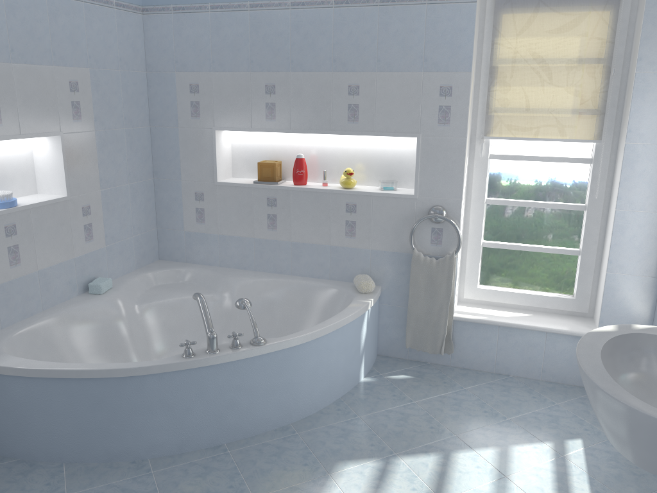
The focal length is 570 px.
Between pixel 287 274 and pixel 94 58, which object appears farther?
pixel 287 274

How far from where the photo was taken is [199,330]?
343cm

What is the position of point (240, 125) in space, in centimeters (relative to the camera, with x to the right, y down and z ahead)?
(-53, -73, 343)

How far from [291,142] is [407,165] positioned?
0.75 meters

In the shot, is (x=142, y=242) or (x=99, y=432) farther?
(x=142, y=242)

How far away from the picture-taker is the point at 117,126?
11.0 ft

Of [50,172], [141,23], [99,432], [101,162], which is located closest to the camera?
[99,432]

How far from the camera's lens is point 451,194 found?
10.3ft

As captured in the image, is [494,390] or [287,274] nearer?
[494,390]

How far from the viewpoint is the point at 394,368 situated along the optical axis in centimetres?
334

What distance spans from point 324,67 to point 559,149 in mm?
1357

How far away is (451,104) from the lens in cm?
301

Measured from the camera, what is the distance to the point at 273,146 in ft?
11.8

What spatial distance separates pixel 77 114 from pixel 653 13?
9.49 ft

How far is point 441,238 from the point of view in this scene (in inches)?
126

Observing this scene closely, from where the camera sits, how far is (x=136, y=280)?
11.5 ft

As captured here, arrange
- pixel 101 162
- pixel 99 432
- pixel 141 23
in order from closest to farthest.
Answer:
pixel 99 432 < pixel 101 162 < pixel 141 23

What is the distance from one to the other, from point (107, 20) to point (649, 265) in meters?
3.19

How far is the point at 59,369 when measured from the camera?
233 cm

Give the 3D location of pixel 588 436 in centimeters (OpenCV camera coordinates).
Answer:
(123, 90, 269)

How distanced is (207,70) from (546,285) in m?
2.36

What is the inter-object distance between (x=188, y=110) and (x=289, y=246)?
1.04 m

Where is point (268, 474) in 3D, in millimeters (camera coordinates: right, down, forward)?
(-252, 959, 2393)
